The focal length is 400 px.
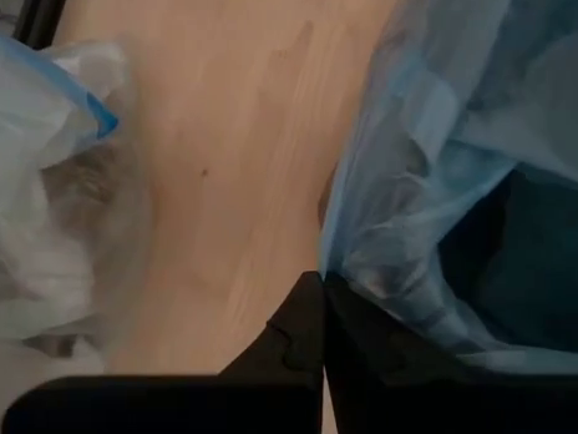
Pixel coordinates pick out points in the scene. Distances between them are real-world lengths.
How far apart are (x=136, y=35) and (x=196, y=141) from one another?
0.105 m

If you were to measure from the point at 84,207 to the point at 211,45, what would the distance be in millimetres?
172

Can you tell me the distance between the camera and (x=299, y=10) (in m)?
0.350

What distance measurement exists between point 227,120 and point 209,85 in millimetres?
34

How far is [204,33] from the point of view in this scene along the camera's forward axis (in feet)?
1.140

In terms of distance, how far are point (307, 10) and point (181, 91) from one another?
130 mm

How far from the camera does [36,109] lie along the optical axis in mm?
230

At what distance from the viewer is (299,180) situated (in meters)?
0.351

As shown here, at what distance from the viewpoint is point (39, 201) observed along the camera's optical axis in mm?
255

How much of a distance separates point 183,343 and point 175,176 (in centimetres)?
14.5

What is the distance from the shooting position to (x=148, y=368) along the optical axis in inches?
13.68

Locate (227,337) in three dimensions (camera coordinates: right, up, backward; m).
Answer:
(-0.054, -0.104, -0.350)

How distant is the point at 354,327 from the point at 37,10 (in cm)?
39.3

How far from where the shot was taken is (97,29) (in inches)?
13.59

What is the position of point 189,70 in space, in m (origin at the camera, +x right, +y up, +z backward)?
(-0.086, 0.126, -0.347)

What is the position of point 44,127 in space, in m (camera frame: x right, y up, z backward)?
(-0.141, 0.051, -0.231)

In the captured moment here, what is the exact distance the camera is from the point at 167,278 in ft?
1.141

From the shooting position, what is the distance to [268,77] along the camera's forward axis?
1.146ft
